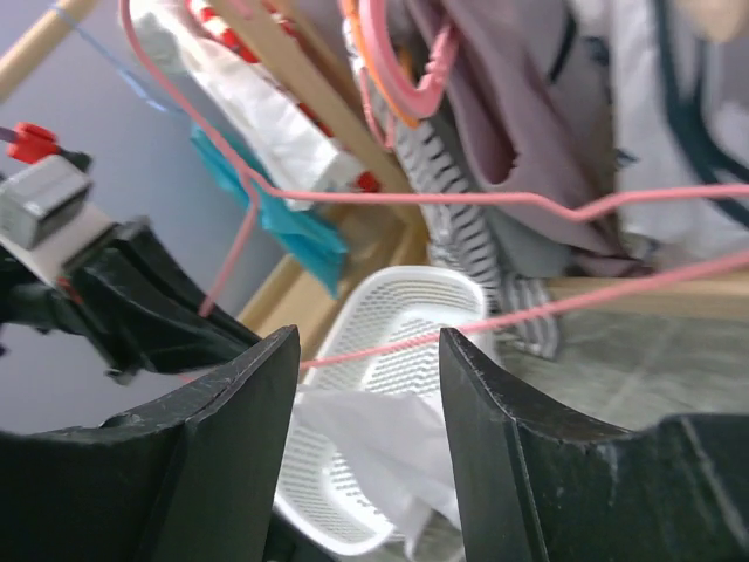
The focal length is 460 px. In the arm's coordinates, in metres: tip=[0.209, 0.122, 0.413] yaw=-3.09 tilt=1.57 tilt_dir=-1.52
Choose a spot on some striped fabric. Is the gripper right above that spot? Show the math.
Striped fabric: at (464, 245)
Going straight down, the gripper lands at: (654, 544)
Offset right in the image ≈ -0.062 m
Offset up in the image ≈ 0.261 m
Image right, in the arm's axes = (cos(yaw), sin(yaw)) = (cos(-3.09), sin(-3.09)) = (-0.999, -0.052)
Image up, in the arm's axes = (-sin(yaw), cos(yaw)) = (0.052, -0.999)
Move = offset right · image right + offset up · image up = -0.062 · (-0.999, -0.052) + 0.261 · (0.052, -0.999) = (0.076, -0.258) m
New position = tip + move = (0.209, 0.122) + (0.076, -0.258) = (0.285, -0.136) m
Distance to move = √(0.076² + (-0.258)²) = 0.269 m
Lined up (within 0.02 m)? 0.269 ≥ 0.02, so no
